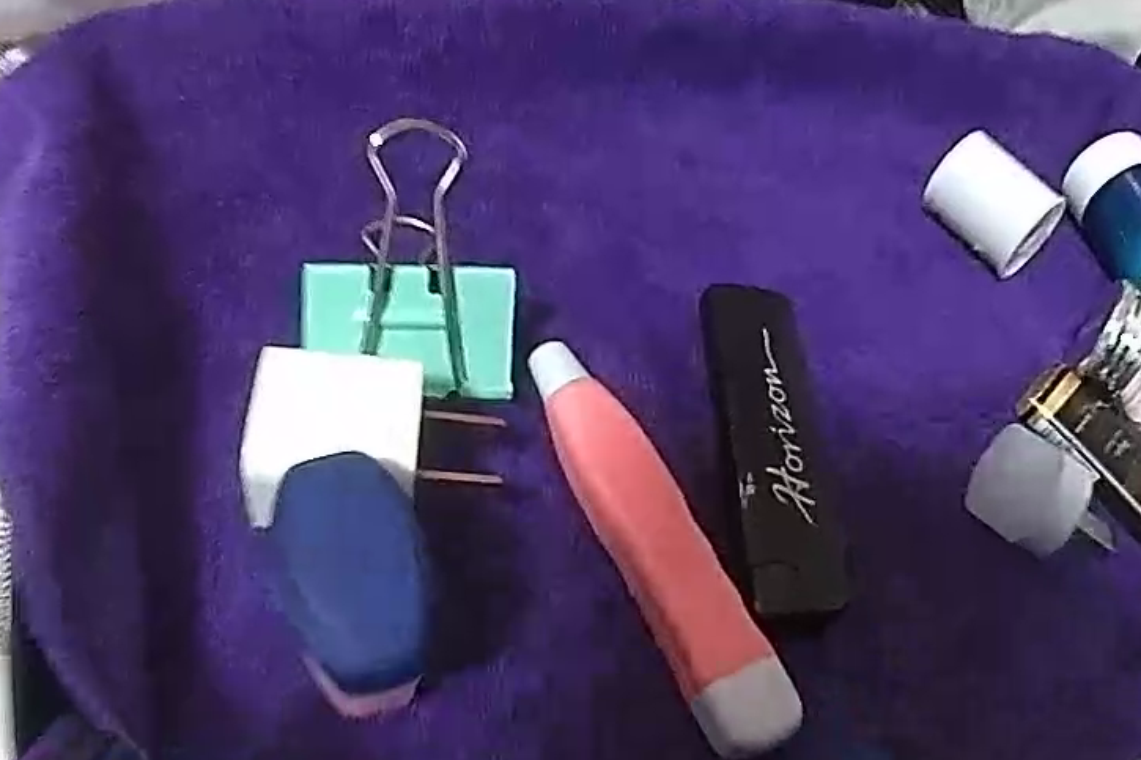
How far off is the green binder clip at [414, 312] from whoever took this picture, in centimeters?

Approximately 18.2cm

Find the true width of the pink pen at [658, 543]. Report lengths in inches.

Approximately 0.7in

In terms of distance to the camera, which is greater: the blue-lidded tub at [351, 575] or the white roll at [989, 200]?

The white roll

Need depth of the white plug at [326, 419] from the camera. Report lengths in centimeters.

Approximately 15.5cm

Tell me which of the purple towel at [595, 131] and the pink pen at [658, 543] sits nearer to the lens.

The pink pen

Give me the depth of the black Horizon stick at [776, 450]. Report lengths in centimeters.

Approximately 18.1cm

